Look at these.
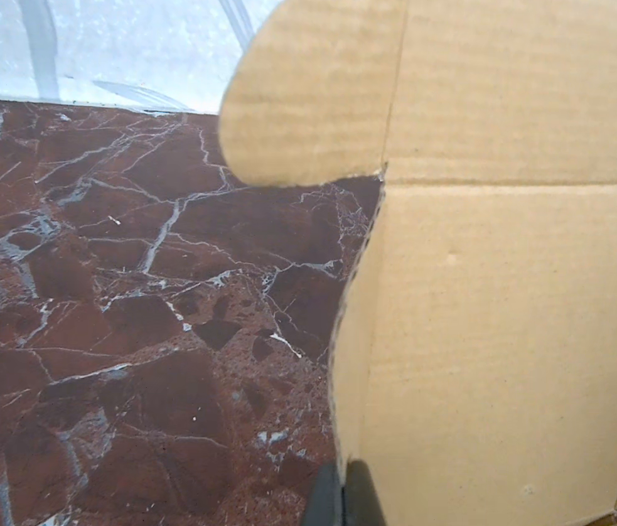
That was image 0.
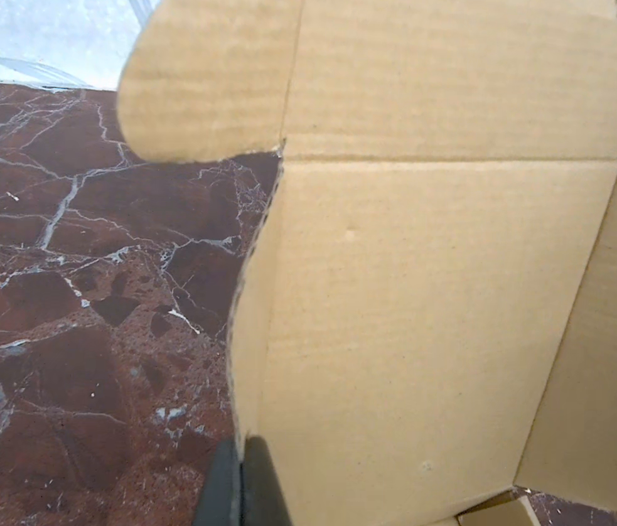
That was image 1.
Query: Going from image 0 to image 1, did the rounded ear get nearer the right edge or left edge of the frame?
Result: left edge
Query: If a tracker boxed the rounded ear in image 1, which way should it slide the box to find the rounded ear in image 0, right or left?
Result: right
